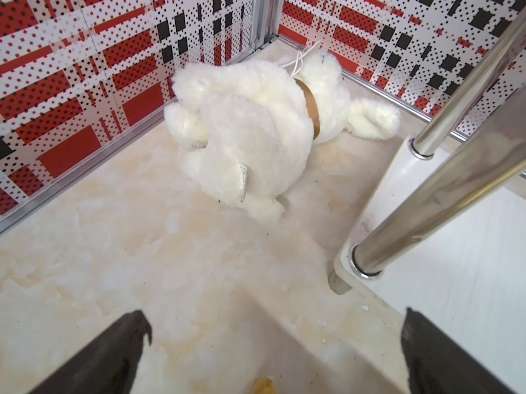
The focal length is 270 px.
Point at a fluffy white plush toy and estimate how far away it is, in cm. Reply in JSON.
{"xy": [243, 111], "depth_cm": 23.5}
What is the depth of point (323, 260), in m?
0.295
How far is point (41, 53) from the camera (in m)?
0.263
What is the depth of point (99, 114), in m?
0.353
